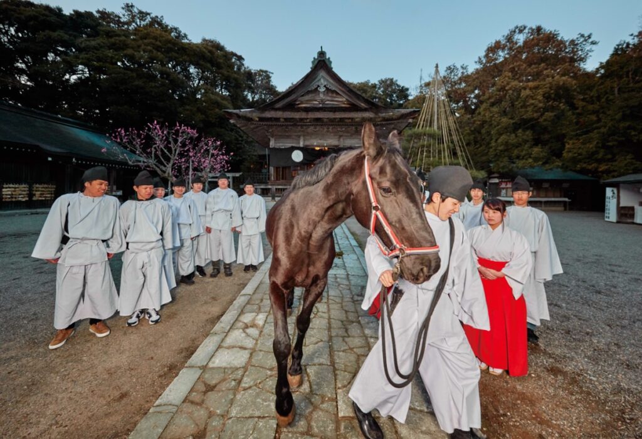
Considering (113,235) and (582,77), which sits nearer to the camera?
(113,235)

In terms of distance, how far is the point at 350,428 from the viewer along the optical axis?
82.5 inches

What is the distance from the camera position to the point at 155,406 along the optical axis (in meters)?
2.26

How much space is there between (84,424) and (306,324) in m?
2.00

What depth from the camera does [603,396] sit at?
8.38 feet

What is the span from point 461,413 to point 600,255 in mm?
10306

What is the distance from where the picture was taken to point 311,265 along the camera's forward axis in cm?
244

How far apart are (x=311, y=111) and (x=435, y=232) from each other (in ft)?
22.1

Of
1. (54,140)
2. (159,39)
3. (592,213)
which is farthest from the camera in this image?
(159,39)

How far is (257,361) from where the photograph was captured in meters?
2.87

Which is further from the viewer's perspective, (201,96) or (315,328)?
(201,96)

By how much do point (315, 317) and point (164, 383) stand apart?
1978 millimetres

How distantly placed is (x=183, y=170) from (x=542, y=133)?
35021 mm

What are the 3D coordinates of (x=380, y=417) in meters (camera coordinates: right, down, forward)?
(0.51, 1.69, 2.23)

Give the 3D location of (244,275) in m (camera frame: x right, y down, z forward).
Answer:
(-1.81, 1.34, 6.22)

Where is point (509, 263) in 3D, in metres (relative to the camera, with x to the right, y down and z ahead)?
(2.01, 0.48, 2.79)

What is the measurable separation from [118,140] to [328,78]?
22.9 m

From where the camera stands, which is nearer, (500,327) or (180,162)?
(500,327)

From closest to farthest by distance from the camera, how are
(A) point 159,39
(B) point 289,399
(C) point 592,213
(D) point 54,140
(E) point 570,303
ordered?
1. (B) point 289,399
2. (E) point 570,303
3. (D) point 54,140
4. (C) point 592,213
5. (A) point 159,39

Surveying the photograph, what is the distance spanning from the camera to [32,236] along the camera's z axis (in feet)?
32.3

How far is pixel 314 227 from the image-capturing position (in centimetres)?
217

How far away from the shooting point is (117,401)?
2.44m

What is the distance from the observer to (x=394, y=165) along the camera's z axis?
5.41ft
